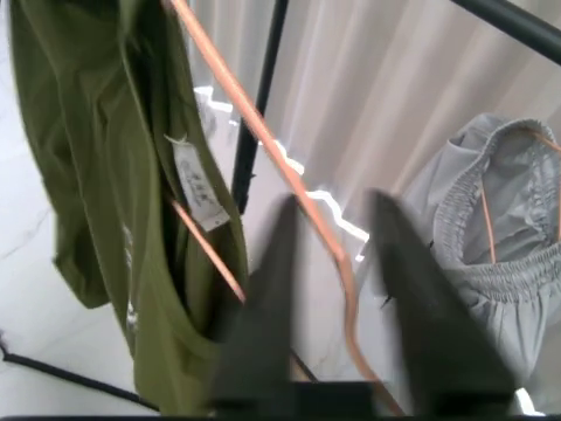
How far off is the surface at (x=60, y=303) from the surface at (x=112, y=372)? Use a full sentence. The actual distance between the surface at (x=112, y=372) and the surface at (x=60, y=303) is close to 279 millimeters.
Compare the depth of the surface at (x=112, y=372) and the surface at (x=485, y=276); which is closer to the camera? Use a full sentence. In the comparison between the surface at (x=112, y=372) and the surface at (x=485, y=276), the closer to the camera is the surface at (x=485, y=276).
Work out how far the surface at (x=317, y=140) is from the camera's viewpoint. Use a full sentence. From the viewpoint of this photo, the surface at (x=317, y=140) is 1545 millimeters away.
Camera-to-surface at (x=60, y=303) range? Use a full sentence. The image puts the surface at (x=60, y=303) at a depth of 1191 millimeters.
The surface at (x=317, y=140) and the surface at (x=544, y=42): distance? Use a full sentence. The distance from the surface at (x=317, y=140) to the surface at (x=544, y=42) is 1220 millimeters.
